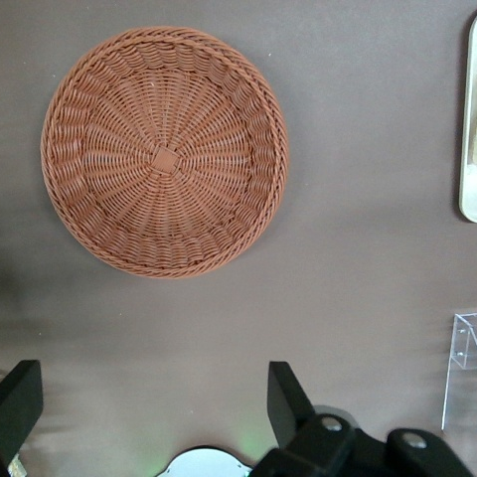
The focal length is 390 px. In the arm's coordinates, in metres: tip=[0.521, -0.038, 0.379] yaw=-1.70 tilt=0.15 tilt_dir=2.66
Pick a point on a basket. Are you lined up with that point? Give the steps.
Basket: at (165, 141)
Where the gripper would land: (189, 200)
Offset right in the picture ≈ -0.029 m
Offset up in the picture ≈ 0.076 m
Picture right, in the arm's axes = (cos(yaw), sin(yaw)) = (cos(-1.70), sin(-1.70)) = (-0.129, -0.992)
Picture up, in the arm's axes = (-sin(yaw), cos(yaw)) = (0.992, -0.129)
Move = offset right * picture right + offset up * picture up = -0.029 * (-0.129, -0.992) + 0.076 * (0.992, -0.129) = (0.079, 0.019) m
Goal = tip + move = (0.521, -0.038) + (0.079, 0.019) = (0.600, -0.019) m
Distance to move = sqrt(0.079^2 + 0.019^2) = 0.081 m
Lined up (within 0.02 m)? 0.081 >= 0.02, so no
